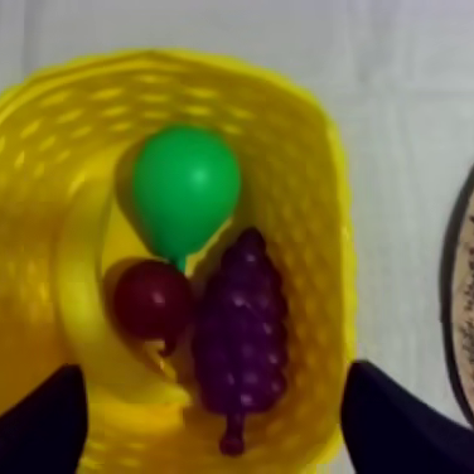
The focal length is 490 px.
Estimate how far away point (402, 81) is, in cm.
34.1
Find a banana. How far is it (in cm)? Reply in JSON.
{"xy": [86, 335], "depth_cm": 30.0}
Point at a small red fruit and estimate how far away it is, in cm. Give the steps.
Location: (151, 299)
Opposite edges: (137, 340), (169, 264)
Span in the image = sqrt((169 - 137)^2 + (340 - 264)^2) = 82 px
Actual span: about 5.0 cm
Depth = focal length * actual span / span in the image = 490 * 5.0 / 82 = 29.9 cm
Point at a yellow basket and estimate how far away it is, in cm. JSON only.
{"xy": [324, 252], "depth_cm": 24.4}
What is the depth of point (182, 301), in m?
0.288
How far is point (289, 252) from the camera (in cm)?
27.5
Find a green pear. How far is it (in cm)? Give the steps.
Location: (185, 187)
Opposite edges: (139, 153), (223, 225)
Span in the image = sqrt((223 - 139)^2 + (225 - 153)^2) = 111 px
Actual span: about 6.5 cm
Depth = focal length * actual span / span in the image = 490 * 6.5 / 111 = 28.7 cm
